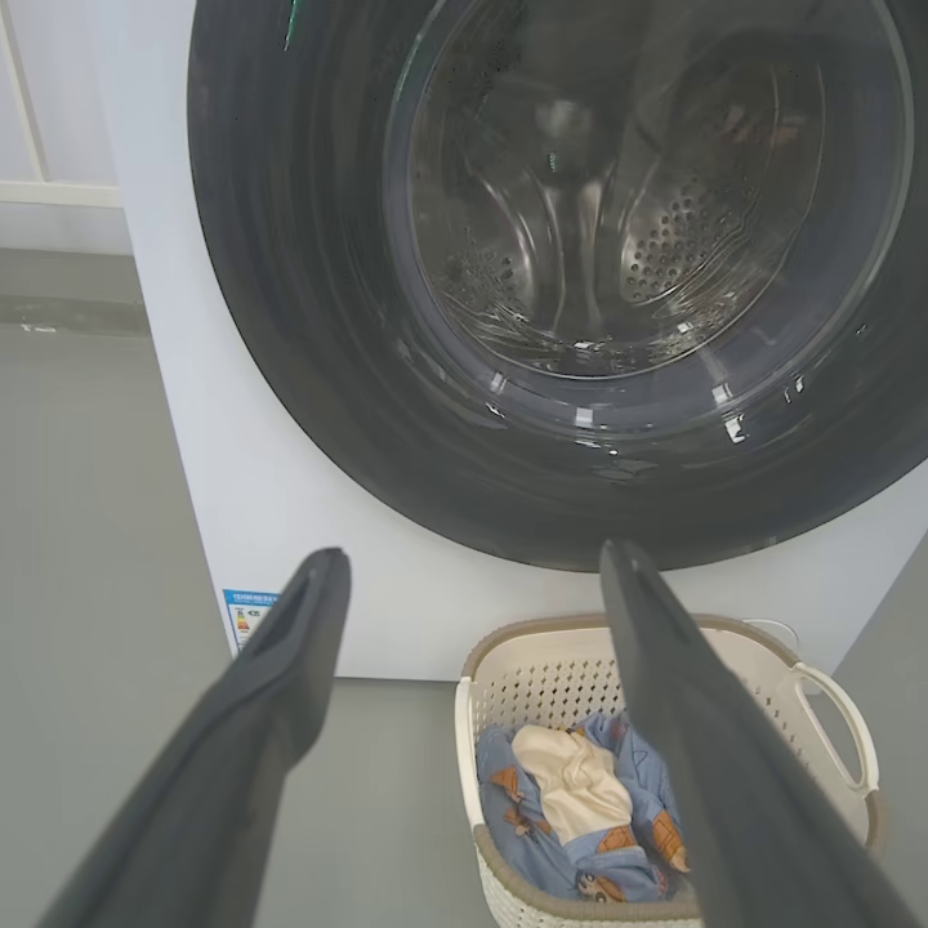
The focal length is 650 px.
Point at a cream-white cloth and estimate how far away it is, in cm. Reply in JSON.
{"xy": [565, 762], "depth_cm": 49.0}
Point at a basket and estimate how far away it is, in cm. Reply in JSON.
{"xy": [541, 672], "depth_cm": 55.9}
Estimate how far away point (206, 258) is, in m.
0.379
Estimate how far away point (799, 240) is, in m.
0.410
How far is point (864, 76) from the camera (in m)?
0.338
